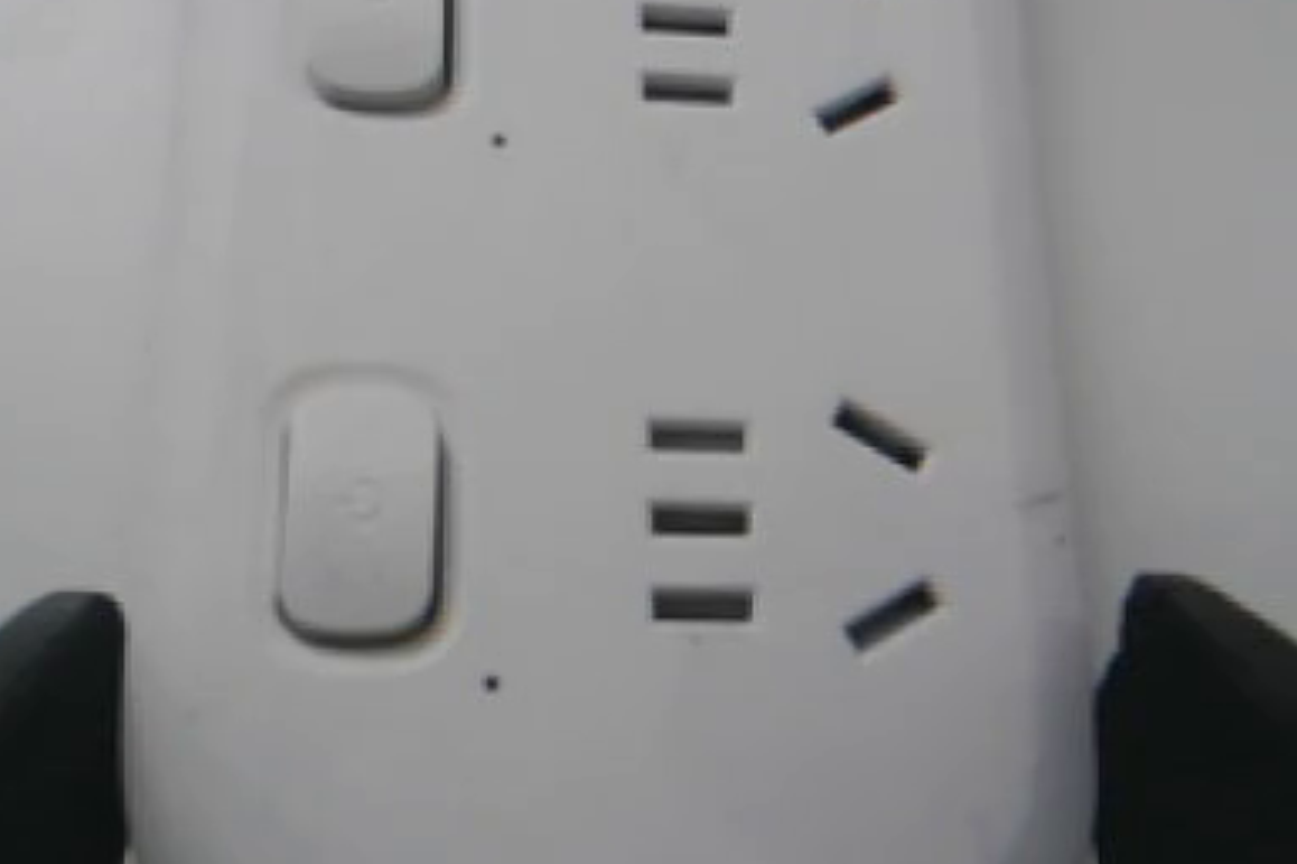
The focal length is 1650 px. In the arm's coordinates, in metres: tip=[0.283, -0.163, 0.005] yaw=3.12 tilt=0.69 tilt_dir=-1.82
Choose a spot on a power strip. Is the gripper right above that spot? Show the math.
Power strip: at (603, 616)
Where the gripper would land: (625, 772)
Error right in the picture: about -0.003 m
Error up in the picture: about 0.010 m
Picture right, in the arm's axes = (cos(yaw), sin(yaw)) = (cos(3.12), sin(3.12)) = (-1.000, 0.022)
Picture up, in the arm's axes = (-sin(yaw), cos(yaw)) = (-0.022, -1.000)
Move = error right * picture right + error up * picture up = -0.003 * (-1.000, 0.022) + 0.010 * (-0.022, -1.000) = (0.003, -0.010) m
New position = tip + move = (0.283, -0.163) + (0.003, -0.010) = (0.286, -0.173) m
Length of the move = sqrt(0.003^2 + (-0.010)^2) = 0.010 m
Lined up (within 0.02 m)? 0.010 < 0.02, so yes
